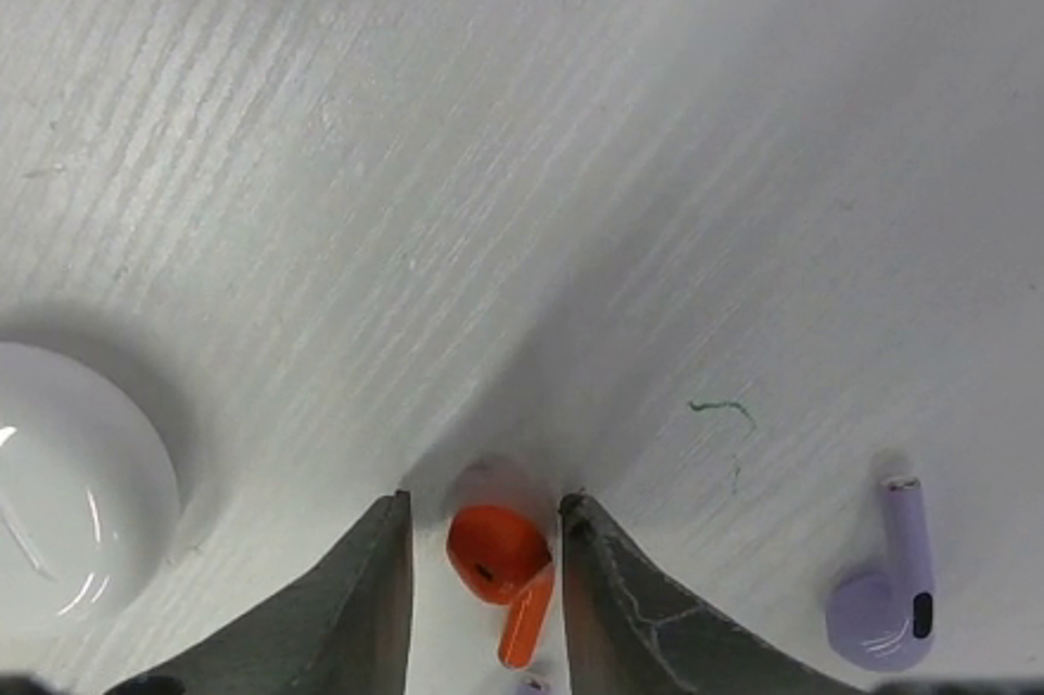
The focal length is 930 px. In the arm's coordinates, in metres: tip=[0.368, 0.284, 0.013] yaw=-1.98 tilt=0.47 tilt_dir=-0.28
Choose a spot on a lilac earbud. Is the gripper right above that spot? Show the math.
Lilac earbud: at (881, 617)
Spot straight below the gripper: (487, 513)
Gap right in the picture ≈ 0.063 m
Gap up in the picture ≈ -0.013 m
Picture right, in the arm's axes = (cos(yaw), sin(yaw)) = (cos(-1.98), sin(-1.98)) = (-0.398, -0.917)
Picture up, in the arm's axes = (-sin(yaw), cos(yaw)) = (0.917, -0.398)
Move = gap right × picture right + gap up × picture up = 0.063 × (-0.398, -0.917) + (-0.013) × (0.917, -0.398) = (-0.037, -0.053) m
Goal = tip + move = (0.368, 0.284) + (-0.037, -0.053) = (0.331, 0.231) m
Distance to move = √((-0.037)² + (-0.053)²) = 0.065 m
Lined up (within 0.02 m)? 0.065 ≥ 0.02, so no
